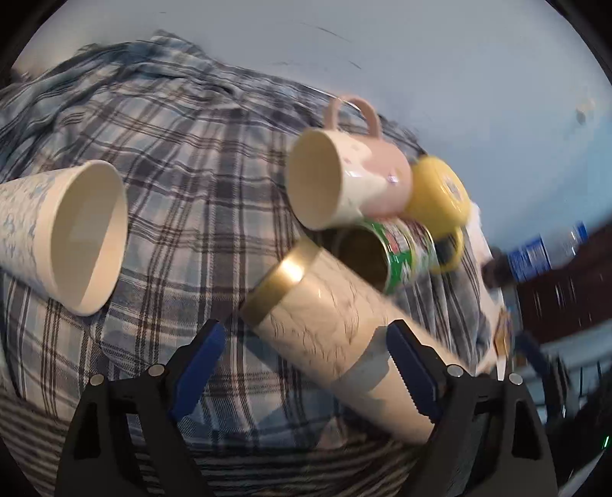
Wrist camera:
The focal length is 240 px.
plaid cloth visible?
Answer:
Yep
Camera-to-point at (263, 418) range, in meters?
Answer:
About 0.136 metres
